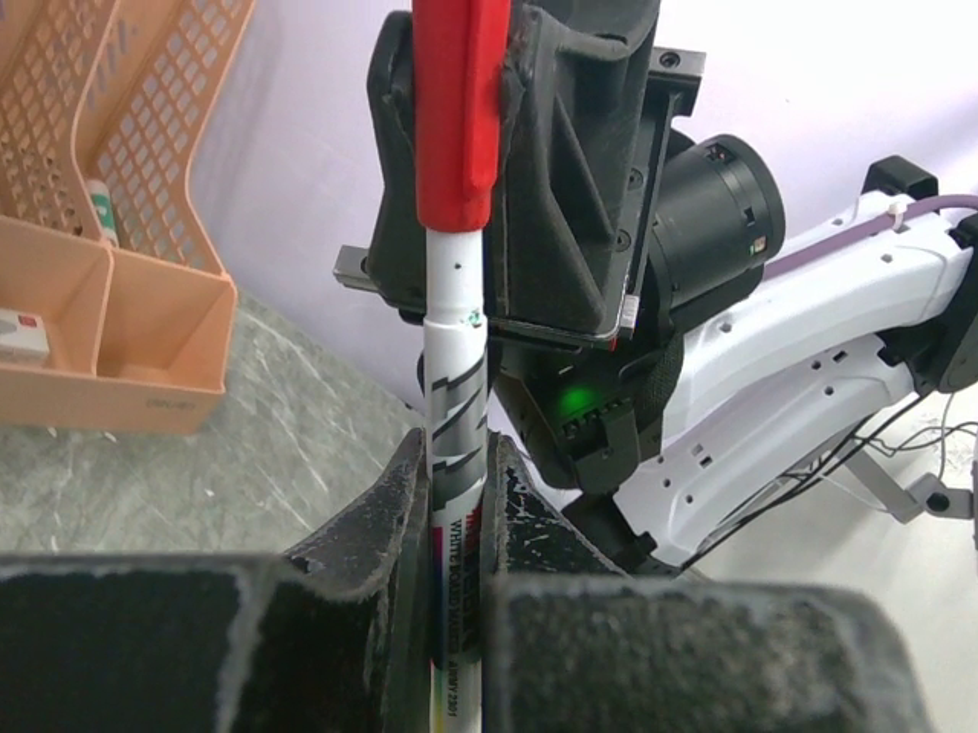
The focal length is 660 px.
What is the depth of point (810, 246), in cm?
33.5
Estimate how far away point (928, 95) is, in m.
0.658
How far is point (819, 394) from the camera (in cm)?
40.2
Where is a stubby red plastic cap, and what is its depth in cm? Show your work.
Pixel: (462, 107)
Opposite edges: (416, 116), (500, 116)
Size in the image = 500 − 416 = 84 px
Real size ≈ 1.1 cm
Distance = focal length × real size / size in the image = 660 × 1.1 / 84 = 8.6 cm
